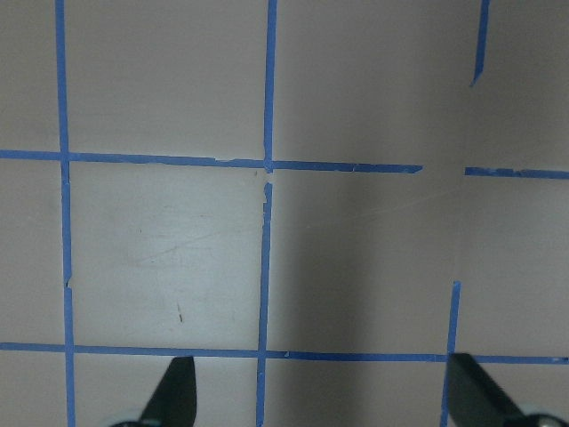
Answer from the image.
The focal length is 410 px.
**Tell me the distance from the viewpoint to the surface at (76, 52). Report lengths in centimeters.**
About 46.8 centimeters.

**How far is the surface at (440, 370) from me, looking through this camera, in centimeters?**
52.9 centimeters or so.

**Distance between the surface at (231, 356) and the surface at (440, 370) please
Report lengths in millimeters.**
Just about 268 millimeters.

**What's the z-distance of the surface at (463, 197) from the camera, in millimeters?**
I'd say 499 millimeters.

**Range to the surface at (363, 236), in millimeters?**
503 millimeters.

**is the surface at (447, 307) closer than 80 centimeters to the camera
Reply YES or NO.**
YES

